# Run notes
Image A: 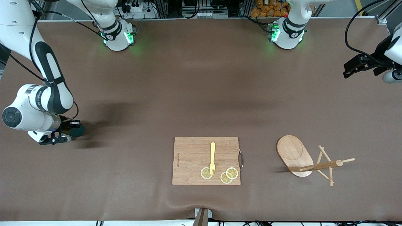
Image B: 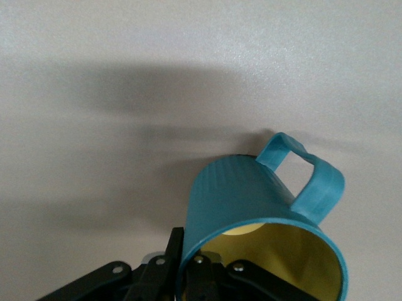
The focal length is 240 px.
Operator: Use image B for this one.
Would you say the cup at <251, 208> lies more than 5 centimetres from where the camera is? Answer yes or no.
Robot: Yes.
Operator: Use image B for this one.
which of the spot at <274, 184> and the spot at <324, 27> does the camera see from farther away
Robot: spot at <324, 27>
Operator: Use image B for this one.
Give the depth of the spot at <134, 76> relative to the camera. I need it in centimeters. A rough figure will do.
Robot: 18
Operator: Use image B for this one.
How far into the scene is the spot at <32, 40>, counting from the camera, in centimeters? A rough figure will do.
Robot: 17
